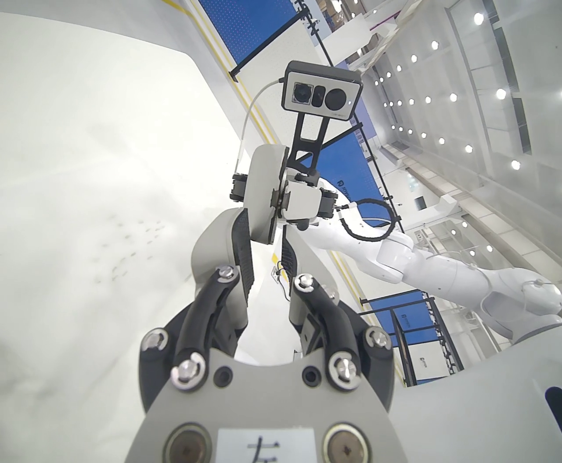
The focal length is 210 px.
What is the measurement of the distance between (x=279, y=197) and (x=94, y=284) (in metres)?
0.240

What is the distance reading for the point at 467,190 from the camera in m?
4.894

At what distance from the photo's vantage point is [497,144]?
3.782 m

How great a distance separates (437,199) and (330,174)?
442.0 cm

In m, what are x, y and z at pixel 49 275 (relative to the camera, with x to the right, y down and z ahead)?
(-0.222, 0.044, 0.193)

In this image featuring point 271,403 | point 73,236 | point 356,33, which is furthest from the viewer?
point 356,33

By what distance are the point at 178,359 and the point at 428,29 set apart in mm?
6654

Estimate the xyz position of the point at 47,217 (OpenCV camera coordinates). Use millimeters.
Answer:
(-238, -15, 206)

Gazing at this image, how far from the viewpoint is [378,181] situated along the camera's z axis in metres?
3.154

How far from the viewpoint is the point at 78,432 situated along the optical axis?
16.9cm

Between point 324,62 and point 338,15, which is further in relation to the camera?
point 338,15

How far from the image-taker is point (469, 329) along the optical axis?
409.2cm

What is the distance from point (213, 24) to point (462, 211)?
626.5cm

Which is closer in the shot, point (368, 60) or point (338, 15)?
point (338, 15)

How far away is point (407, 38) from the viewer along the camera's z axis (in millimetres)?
4580

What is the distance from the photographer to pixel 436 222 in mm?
5281

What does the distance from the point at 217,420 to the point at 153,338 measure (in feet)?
0.112

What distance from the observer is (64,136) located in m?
0.243

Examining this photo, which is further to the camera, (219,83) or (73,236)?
(219,83)

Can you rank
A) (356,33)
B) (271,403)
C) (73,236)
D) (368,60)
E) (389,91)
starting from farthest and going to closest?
(389,91)
(368,60)
(356,33)
(73,236)
(271,403)

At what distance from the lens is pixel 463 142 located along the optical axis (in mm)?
4564

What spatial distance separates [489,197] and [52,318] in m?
6.573

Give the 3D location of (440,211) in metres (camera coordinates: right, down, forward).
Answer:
(4.219, -0.514, 5.132)
